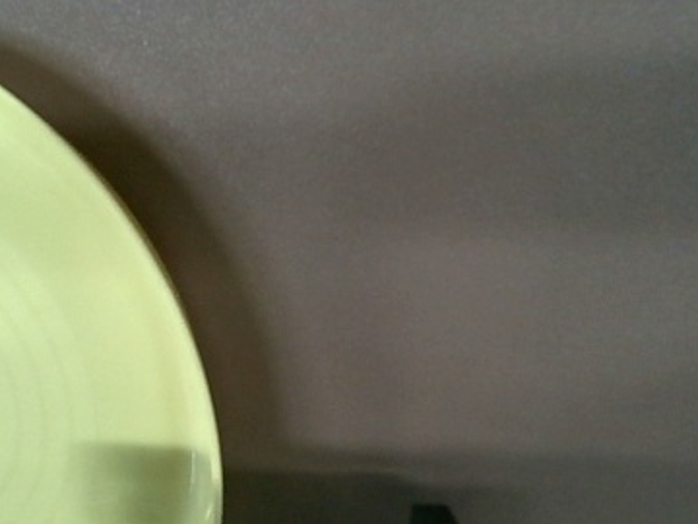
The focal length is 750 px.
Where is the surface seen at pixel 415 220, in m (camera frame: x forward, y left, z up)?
(0.147, -0.012, 0.008)

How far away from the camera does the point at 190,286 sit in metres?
0.155

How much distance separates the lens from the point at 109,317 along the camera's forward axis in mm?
150

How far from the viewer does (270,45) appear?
141mm

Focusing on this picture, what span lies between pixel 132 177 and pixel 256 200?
0.027 meters

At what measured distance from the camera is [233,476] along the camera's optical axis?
0.545 feet

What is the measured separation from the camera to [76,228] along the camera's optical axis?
0.475 ft

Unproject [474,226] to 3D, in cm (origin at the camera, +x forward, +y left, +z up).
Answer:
(14.6, -2.3, 0.7)

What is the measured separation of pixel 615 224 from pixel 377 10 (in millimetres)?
58

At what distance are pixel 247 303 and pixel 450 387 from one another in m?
0.044

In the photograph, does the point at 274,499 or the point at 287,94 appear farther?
the point at 274,499

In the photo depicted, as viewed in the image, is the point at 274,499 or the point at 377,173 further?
the point at 274,499

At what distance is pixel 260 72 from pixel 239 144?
1.5 cm

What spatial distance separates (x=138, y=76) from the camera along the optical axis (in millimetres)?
146

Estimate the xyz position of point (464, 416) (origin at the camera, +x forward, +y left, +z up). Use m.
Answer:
(0.156, -0.023, -0.031)

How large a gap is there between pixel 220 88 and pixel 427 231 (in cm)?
4.9

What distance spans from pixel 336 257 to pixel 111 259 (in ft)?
0.147

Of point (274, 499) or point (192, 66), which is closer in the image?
point (192, 66)

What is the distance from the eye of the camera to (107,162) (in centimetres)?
15.1

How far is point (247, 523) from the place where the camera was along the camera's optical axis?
0.169 m

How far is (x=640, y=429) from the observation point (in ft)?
0.501
